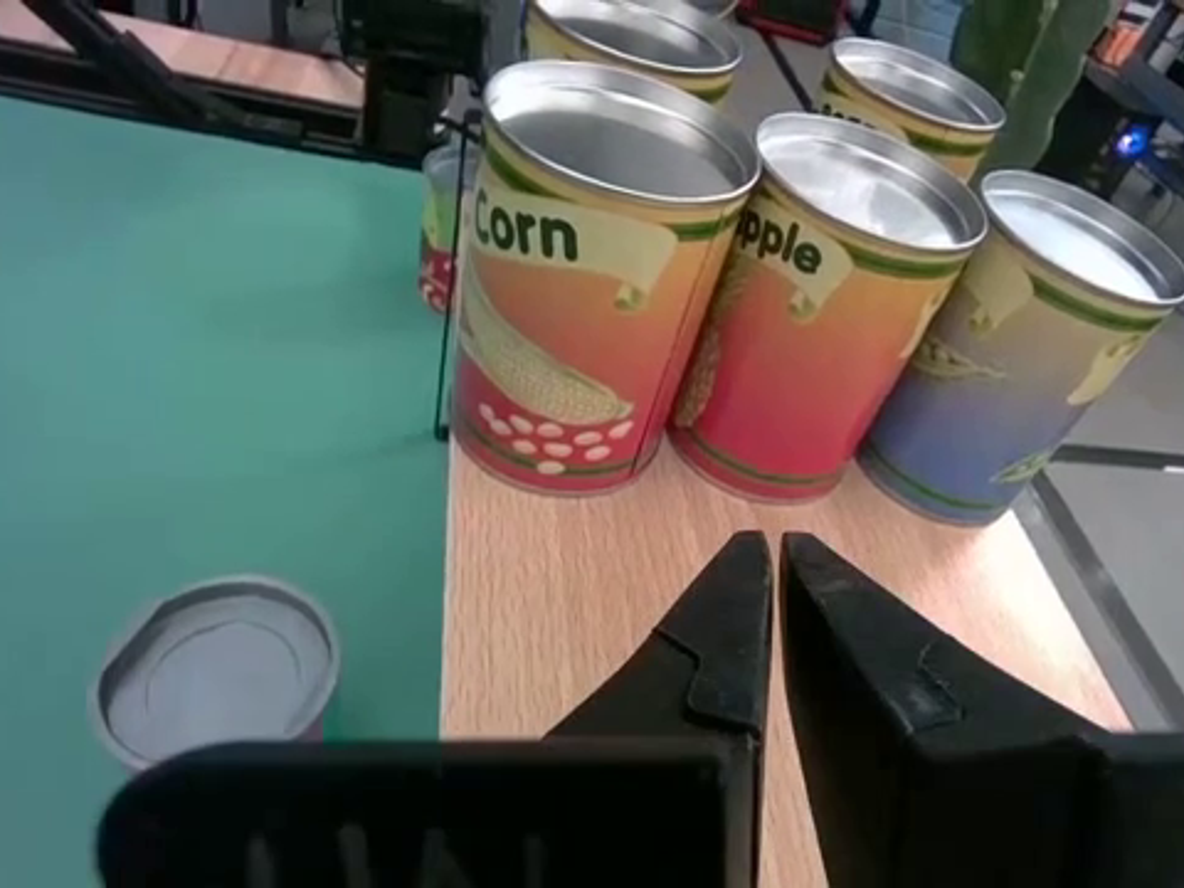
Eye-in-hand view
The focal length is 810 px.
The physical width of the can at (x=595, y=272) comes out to 6.5 centimeters.
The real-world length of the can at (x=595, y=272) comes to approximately 11.4 centimeters.
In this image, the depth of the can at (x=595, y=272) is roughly 18.4 centimeters.
